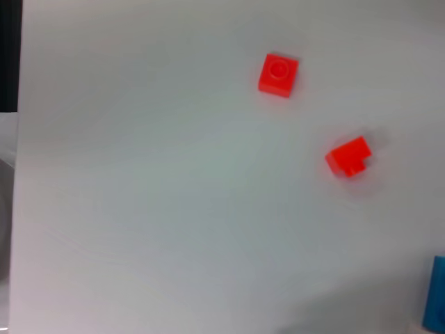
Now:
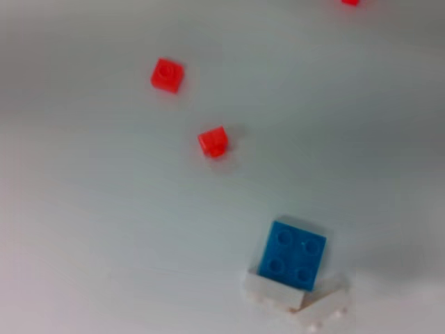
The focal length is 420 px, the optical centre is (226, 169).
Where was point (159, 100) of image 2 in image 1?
[268, 107]
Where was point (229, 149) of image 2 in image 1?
[368, 163]
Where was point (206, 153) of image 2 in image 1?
[337, 173]
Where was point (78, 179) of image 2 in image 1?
[177, 213]
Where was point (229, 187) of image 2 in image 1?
[370, 214]
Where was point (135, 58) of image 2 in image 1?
[233, 55]
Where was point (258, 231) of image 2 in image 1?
[416, 272]
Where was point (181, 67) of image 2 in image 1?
[295, 63]
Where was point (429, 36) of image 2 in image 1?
out of view
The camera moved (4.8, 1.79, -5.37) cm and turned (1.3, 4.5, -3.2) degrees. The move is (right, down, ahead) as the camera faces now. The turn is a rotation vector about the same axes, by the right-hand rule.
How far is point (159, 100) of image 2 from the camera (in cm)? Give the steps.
Same point in image 1: (268, 107)
Lens distortion: small
With the camera's turn undone = (268, 107) rotated by (-1.3, -4.5, 3.2) degrees = (238, 118)
Parallax in x = 238 - 159 = 79 px
Pixels from centre = 238 - 226 = 12 px
Depth = (focal length * move right - pixels from centre * move ahead) / parallax = (420 * 4.8 - 12 * (-5.37)) / 79 = (2016 - (-64.44)) / 79 = 2080.44 / 79 = 26.3 cm
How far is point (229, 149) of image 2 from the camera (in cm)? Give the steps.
Same point in image 1: (368, 163)
Lens distortion: small
With the camera's turn undone = (368, 163) rotated by (-1.3, -4.5, 3.2) degrees = (332, 179)
Parallax in x = 332 - 229 = 103 px
Pixels from centre = 332 - 226 = 106 px
Depth = (focal length * move right - pixels from centre * move ahead) / parallax = (420 * 4.8 - 106 * (-5.37)) / 103 = (2016 - (-569.22)) / 103 = 2585.22 / 103 = 25.1 cm
